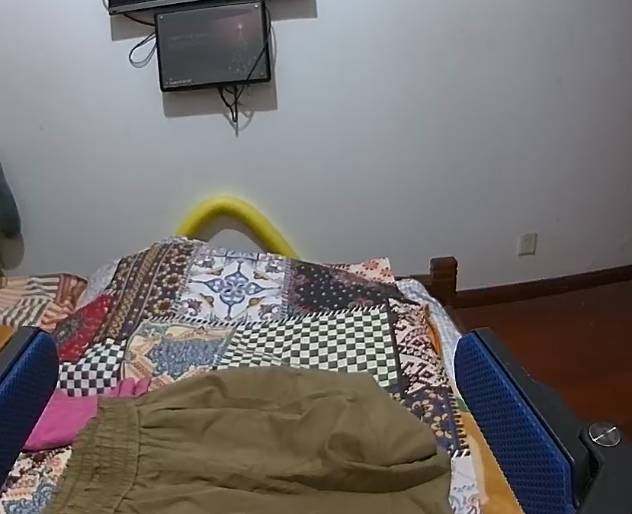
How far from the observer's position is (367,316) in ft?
2.607

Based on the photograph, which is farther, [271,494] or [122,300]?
[122,300]

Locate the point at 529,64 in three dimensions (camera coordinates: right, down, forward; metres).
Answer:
(0.852, -0.711, 1.588)

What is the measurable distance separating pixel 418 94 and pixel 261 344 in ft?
3.965

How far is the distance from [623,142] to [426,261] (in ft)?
3.490

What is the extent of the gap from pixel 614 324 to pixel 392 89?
1309 mm

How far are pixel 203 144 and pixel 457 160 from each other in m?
0.947

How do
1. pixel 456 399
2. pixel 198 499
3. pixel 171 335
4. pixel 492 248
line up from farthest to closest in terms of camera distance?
pixel 492 248 > pixel 171 335 > pixel 456 399 > pixel 198 499

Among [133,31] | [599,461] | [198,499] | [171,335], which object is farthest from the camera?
[133,31]

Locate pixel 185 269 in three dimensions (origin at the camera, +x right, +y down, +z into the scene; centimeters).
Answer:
(-26.5, 2.8, 93.8)

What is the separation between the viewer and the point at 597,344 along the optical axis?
61.50 inches

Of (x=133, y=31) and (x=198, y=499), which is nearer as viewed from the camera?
(x=198, y=499)

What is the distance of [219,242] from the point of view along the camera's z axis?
5.703 ft

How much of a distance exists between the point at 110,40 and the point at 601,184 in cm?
209.6

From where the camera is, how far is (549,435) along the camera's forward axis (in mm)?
79

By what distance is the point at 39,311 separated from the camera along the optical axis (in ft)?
3.383

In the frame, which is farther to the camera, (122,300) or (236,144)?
(236,144)

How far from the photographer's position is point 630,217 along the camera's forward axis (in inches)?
73.13

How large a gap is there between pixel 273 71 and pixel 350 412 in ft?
4.391

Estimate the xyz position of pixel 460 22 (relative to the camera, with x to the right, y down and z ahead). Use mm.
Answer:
(554, -834, 1520)

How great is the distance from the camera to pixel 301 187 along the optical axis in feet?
5.603

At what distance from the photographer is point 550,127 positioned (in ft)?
5.519

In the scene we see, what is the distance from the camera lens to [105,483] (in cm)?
41.0
